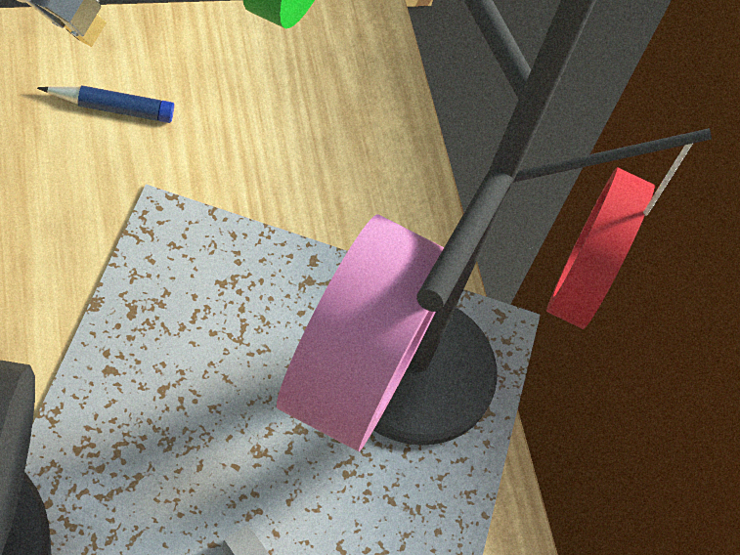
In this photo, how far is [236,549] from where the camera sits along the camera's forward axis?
0.79 metres

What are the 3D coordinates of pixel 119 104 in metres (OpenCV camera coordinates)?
(-0.184, -0.127, 0.952)

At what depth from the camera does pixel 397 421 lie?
2.805 feet

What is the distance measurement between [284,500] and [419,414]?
106 millimetres

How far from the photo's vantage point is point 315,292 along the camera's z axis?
0.91 m

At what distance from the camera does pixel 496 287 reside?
6.261 ft

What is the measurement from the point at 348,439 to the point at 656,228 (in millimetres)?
659

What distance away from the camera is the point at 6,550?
748 mm

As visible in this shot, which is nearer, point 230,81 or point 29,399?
point 29,399

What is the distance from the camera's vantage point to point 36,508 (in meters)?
0.76

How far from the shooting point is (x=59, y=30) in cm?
99.5

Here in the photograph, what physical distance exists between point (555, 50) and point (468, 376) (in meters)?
0.33

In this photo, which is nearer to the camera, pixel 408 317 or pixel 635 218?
pixel 408 317

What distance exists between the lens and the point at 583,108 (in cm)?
211.6

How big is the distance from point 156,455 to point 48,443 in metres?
0.07

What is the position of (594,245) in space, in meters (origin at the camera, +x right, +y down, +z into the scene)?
(0.127, -0.018, 0.730)
